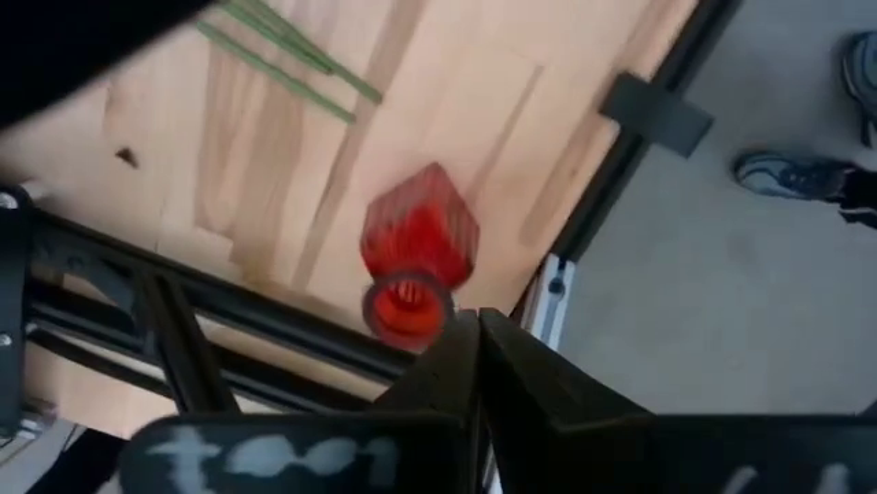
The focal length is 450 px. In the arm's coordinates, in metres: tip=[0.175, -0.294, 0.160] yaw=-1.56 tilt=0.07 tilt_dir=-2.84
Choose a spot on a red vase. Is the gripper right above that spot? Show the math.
Red vase: pixel (417, 247)
Going straight down, the gripper lands at: (453, 168)
Gap right in the image ≈ -0.019 m
Gap up in the image ≈ -0.017 m
Image right, in the arm's axes = (cos(yaw), sin(yaw)) = (cos(-1.56), sin(-1.56)) = (0.011, -1.000)
Image up, in the arm's axes = (-sin(yaw), cos(yaw)) = (1.000, 0.011)
Move = gap right × image right + gap up × image up = -0.019 × (0.011, -1.000) + (-0.017) × (1.000, 0.011) = (-0.017, 0.019) m
Goal = tip + move = (0.175, -0.294) + (-0.017, 0.019) = (0.158, -0.275) m
Distance to move = √((-0.017)² + 0.019²) = 0.025 m
Lined up (within 0.02 m)? 0.025 ≥ 0.02, so no
